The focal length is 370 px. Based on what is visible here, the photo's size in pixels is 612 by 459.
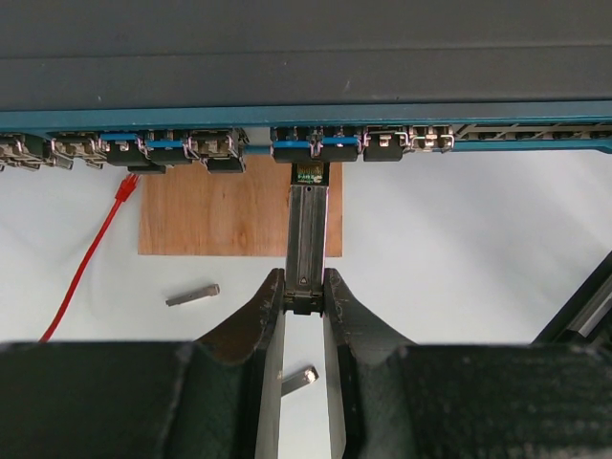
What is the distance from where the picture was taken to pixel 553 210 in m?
0.425

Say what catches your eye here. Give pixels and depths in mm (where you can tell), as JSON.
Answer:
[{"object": "switch", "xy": [306, 57], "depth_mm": 110}, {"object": "long metal plug", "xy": [308, 230], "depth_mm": 129}, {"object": "red cable", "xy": [88, 258]}]

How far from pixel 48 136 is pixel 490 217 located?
42.0 cm

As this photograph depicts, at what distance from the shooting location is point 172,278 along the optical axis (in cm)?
40.9

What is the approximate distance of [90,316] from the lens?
405 millimetres

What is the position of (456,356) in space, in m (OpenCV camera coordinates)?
(0.013, 0.011, 0.034)

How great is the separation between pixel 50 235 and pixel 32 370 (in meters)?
0.460

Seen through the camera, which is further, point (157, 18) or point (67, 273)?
point (67, 273)

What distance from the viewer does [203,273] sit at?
0.410m

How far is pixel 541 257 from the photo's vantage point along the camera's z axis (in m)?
0.421

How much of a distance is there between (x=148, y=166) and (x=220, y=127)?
3.5 cm

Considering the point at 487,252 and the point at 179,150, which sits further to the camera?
the point at 487,252

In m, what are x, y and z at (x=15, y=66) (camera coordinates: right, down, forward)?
(-0.088, -0.050, 0.111)

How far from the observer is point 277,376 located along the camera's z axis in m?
0.093

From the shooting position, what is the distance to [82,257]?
1.344 feet

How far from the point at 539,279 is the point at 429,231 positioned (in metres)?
0.137

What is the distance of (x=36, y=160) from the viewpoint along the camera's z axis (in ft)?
0.428
